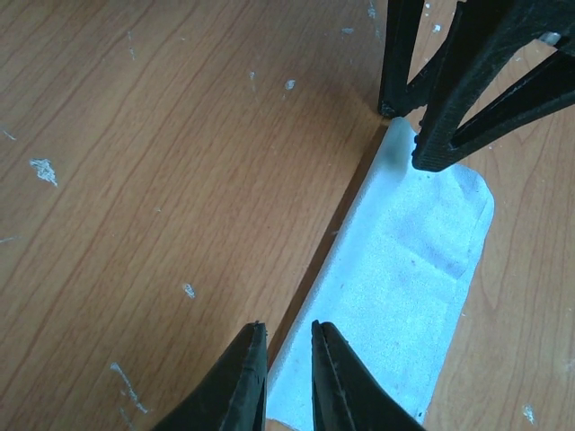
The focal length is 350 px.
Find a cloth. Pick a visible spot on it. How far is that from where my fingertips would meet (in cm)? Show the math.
Where the fingertips would meet: pixel (289, 345), depth ~ 9.5 cm
Cloth: pixel (392, 283), depth ~ 15.2 cm
Forward = object depth - fingertip depth = 15.2 - 9.5 = 5.7 cm
Right of the fingertips ~ 4.5 cm
Down from the fingertips ~ -0.6 cm
Total distance = sqrt(forward**2 + right**2 + down**2) = sqrt(5.7**2 + 4.5**2 + (-0.6)**2) = 7.3 cm
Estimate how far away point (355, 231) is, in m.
0.154
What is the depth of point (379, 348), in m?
0.143
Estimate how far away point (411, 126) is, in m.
0.175
